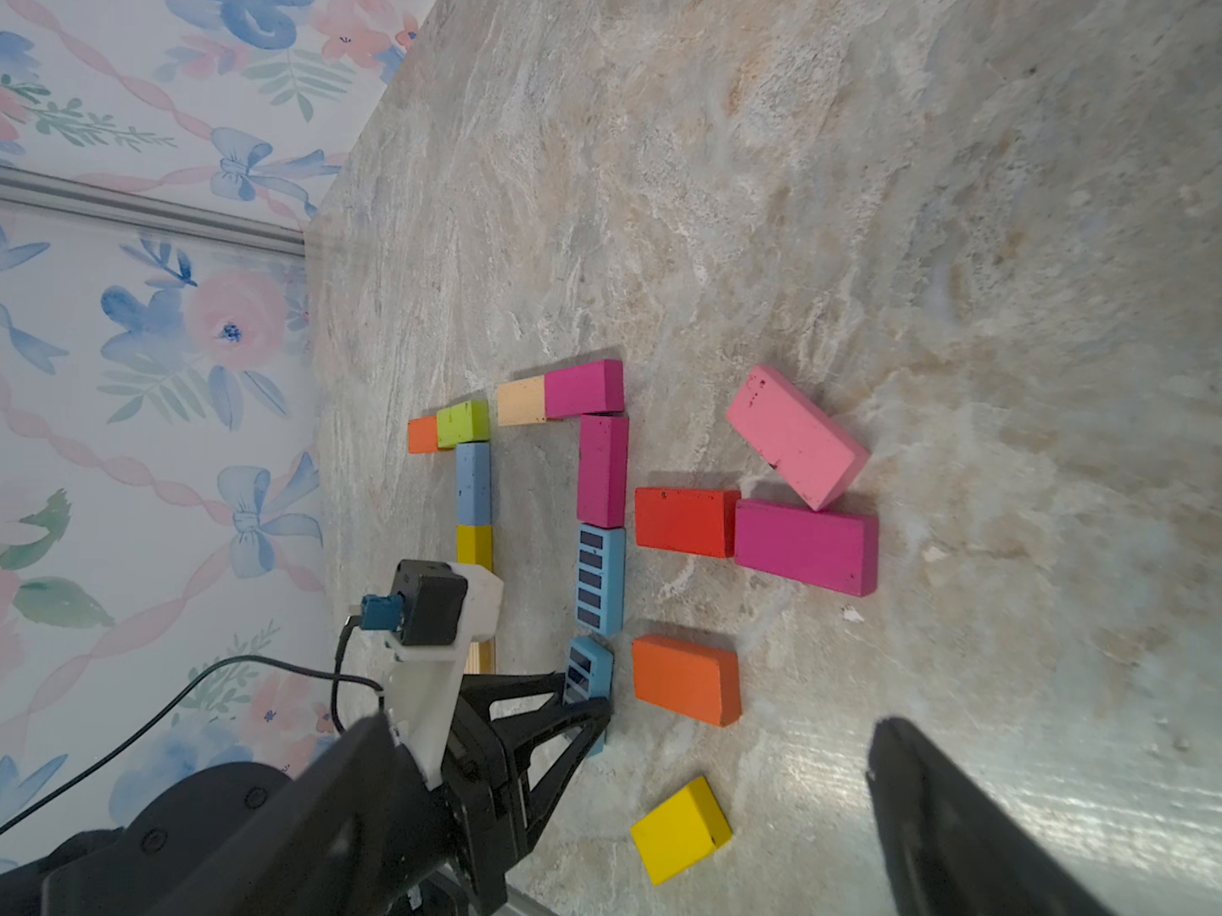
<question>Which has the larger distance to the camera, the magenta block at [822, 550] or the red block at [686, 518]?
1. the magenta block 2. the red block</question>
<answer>2</answer>
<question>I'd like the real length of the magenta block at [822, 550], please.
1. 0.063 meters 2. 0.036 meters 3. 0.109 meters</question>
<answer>1</answer>
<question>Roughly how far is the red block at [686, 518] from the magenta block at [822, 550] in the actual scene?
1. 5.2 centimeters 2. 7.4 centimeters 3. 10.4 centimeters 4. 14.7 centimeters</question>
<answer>2</answer>
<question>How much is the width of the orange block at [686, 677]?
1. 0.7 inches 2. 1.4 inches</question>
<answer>2</answer>
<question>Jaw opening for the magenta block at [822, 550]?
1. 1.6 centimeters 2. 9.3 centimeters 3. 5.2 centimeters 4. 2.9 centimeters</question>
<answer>4</answer>
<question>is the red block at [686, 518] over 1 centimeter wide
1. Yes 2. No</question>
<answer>1</answer>
